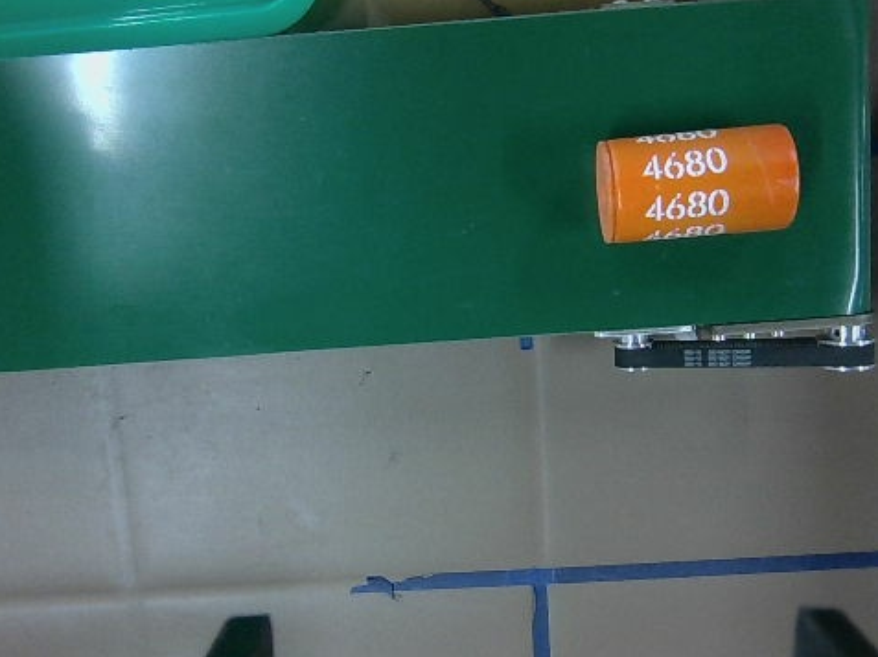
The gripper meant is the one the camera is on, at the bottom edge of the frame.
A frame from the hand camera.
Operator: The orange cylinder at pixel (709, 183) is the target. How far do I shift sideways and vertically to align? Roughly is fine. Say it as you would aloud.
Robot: Ninety-three millimetres to the right, ninety-nine millimetres up
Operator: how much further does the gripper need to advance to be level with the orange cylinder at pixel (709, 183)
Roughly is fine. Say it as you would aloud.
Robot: Two hundred nineteen millimetres
